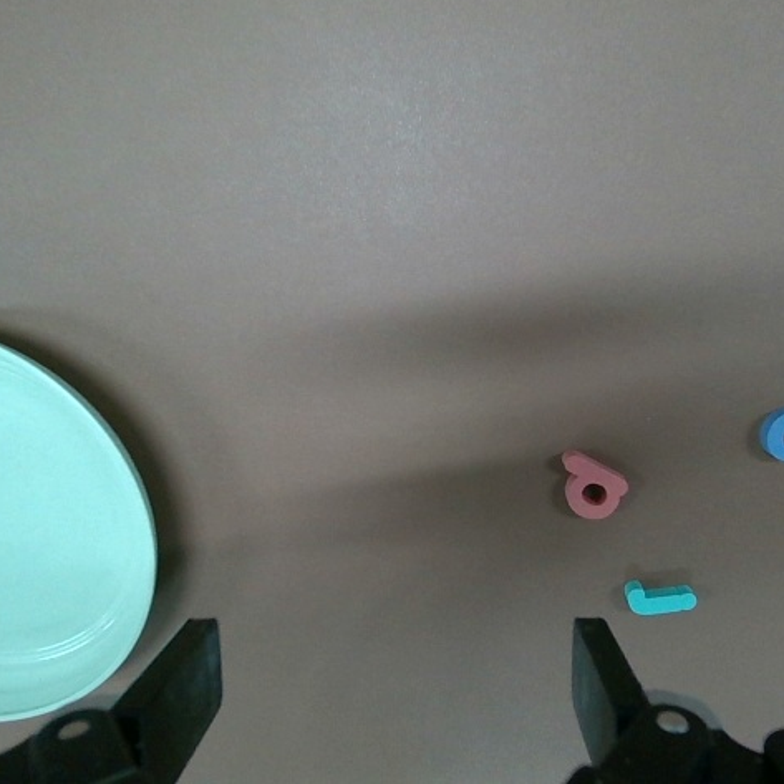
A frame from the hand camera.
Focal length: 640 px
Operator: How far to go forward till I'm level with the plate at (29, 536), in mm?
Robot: 142
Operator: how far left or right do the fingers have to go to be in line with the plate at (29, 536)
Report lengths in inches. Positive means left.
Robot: +7.4
